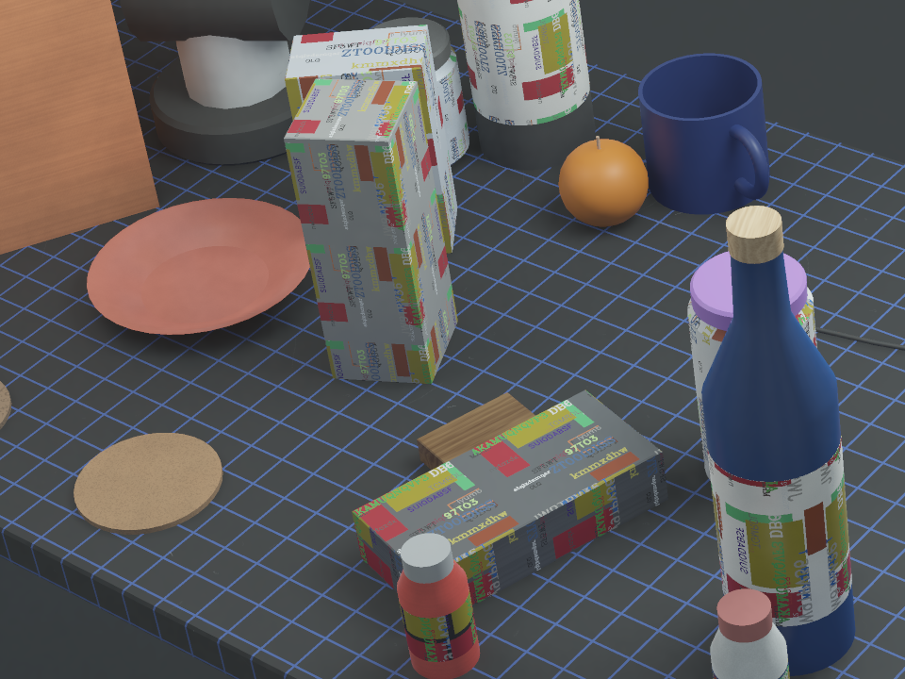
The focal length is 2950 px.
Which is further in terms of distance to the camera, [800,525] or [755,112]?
[755,112]

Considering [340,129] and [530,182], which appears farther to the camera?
[530,182]

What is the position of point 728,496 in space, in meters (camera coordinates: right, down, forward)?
(0.156, 0.089, 1.671)

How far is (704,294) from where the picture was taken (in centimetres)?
179.5

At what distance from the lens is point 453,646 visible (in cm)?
176.0

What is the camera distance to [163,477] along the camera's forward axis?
1960 mm

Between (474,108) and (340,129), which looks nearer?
(340,129)

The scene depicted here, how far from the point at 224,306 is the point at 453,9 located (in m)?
1.966

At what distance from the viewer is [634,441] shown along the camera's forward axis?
1864 mm

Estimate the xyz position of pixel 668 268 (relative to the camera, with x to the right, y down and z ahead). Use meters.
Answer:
(0.152, -0.050, 2.076)

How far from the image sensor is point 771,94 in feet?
12.279

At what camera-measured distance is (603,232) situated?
2122 mm

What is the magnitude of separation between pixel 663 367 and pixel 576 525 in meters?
0.187

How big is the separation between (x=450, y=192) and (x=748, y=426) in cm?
55.7

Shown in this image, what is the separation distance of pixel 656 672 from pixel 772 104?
205.2 centimetres

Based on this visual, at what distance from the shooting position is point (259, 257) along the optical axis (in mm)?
2149

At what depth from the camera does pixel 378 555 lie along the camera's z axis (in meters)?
1.841
